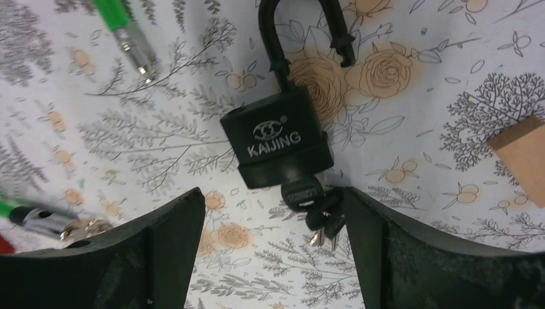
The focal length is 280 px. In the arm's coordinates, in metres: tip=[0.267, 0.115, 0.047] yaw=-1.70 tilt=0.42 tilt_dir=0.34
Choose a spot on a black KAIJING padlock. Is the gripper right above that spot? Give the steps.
Black KAIJING padlock: at (280, 138)
Going straight down, the gripper lands at: (278, 176)
Error right in the image ~ 0.001 m
Error up in the image ~ 0.023 m
Image right, in the arm's axes = (cos(yaw), sin(yaw)) = (cos(-1.70), sin(-1.70)) = (-0.129, -0.992)
Image up, in the arm's axes = (-sin(yaw), cos(yaw)) = (0.992, -0.129)
Move = error right * image right + error up * image up = 0.001 * (-0.129, -0.992) + 0.023 * (0.992, -0.129) = (0.023, -0.004) m
New position = tip + move = (0.267, 0.115) + (0.023, -0.004) = (0.290, 0.111) m
Distance to move = sqrt(0.023**2 + (-0.004)**2) = 0.023 m
Lined up (within 0.02 m)? 0.023 >= 0.02, so no
